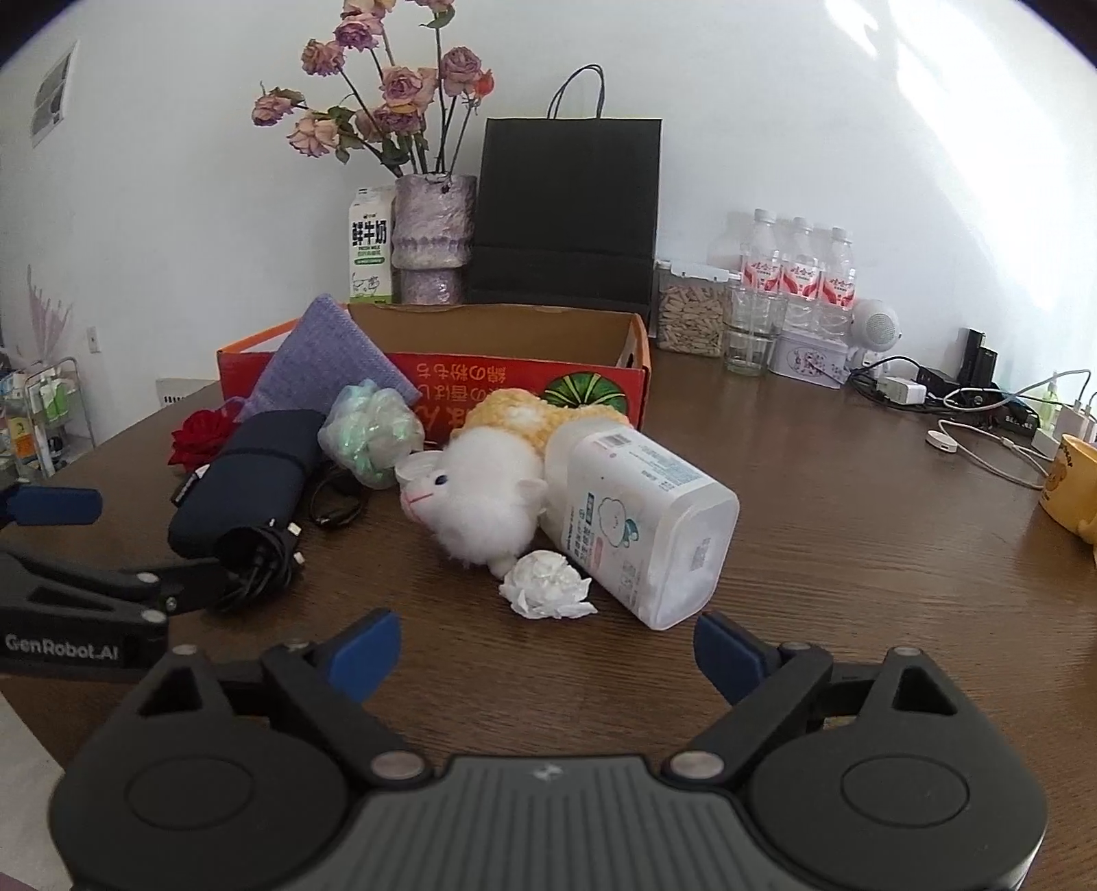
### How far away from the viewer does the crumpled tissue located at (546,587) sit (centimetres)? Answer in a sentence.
That's 20.8cm.

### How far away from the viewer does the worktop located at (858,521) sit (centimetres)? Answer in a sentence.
That's 29.9cm.

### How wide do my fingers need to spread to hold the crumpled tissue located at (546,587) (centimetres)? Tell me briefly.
Around 3.8cm, I'd say.

